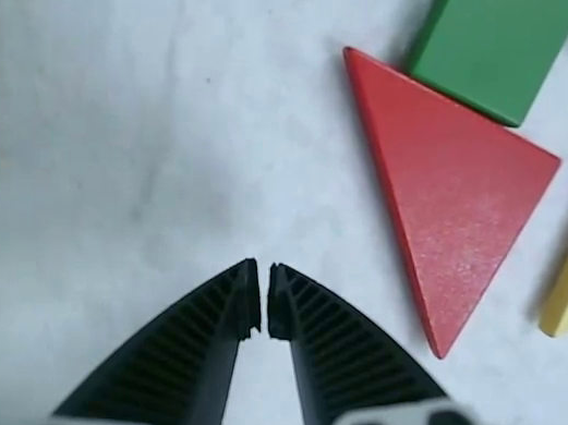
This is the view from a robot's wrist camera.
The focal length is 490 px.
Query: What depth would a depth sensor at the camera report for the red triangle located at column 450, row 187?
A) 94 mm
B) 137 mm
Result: B)
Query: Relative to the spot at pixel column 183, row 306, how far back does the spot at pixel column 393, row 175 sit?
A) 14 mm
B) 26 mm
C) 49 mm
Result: B)
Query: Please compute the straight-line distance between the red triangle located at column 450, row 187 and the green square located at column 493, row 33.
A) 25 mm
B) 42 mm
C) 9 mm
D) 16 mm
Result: B)
